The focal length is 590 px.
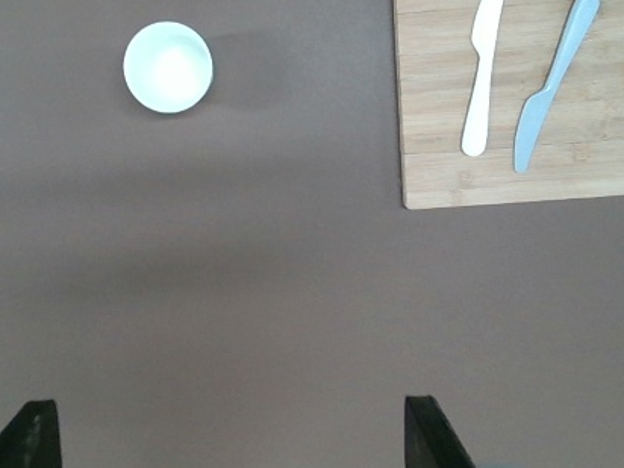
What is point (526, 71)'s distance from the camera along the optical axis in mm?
553

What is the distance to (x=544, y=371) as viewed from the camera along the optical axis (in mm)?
638

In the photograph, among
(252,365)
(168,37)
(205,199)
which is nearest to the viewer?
(168,37)

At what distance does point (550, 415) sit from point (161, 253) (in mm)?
444

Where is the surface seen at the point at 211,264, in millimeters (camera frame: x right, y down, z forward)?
(-105, 31, 606)

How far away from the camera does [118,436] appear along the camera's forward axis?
0.65 metres

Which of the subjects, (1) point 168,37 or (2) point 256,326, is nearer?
(1) point 168,37

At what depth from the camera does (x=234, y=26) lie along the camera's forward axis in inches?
21.79

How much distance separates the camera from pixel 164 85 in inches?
19.65

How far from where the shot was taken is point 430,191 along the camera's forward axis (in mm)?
579

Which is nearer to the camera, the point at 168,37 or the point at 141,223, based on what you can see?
the point at 168,37

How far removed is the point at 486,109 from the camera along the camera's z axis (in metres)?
0.56

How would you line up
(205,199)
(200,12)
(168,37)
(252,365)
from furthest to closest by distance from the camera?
(252,365)
(205,199)
(200,12)
(168,37)

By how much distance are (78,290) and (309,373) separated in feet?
0.86

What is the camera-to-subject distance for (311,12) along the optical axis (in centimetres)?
55.2

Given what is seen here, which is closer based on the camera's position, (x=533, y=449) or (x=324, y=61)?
(x=324, y=61)

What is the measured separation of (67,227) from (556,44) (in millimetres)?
514

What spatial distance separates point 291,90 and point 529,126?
0.23m

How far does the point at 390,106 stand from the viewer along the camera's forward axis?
1.881 ft

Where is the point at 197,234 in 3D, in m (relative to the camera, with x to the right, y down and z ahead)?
(-0.118, 0.000, 0.599)

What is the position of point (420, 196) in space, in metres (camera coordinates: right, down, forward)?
(0.105, -0.038, 0.580)

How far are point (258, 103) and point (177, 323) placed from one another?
0.805ft

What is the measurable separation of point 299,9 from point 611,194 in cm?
35.0
